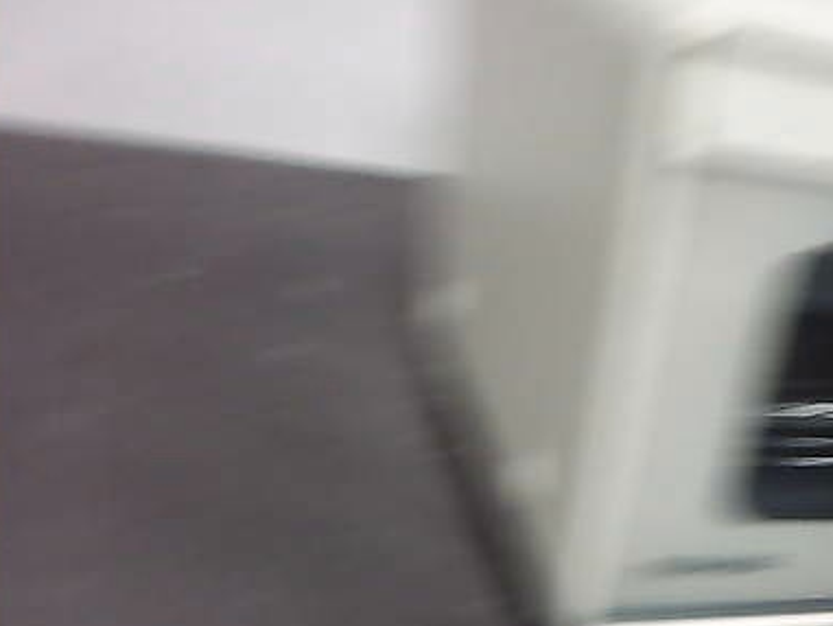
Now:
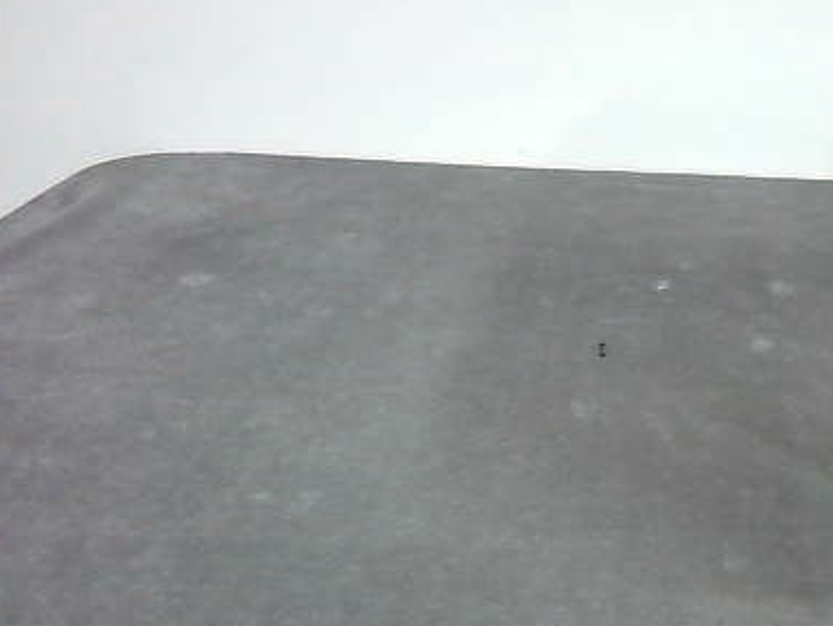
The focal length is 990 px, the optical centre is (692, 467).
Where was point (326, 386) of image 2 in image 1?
out of view
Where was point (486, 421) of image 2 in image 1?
out of view
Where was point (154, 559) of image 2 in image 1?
out of view
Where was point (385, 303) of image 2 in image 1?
out of view
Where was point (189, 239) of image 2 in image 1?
out of view
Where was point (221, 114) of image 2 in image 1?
out of view
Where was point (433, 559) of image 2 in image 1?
out of view
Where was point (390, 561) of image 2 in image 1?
out of view
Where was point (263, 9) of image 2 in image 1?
out of view
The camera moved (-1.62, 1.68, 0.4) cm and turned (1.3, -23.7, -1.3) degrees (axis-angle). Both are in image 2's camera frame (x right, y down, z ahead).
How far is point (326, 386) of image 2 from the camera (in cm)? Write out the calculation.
Same point in image 1: out of view, so can't triangulate
Depth by eye ≈ 42.7 cm
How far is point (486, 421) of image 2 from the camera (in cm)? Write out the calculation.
Same point in image 1: out of view, so can't triangulate
Depth by eye ≈ 40.9 cm
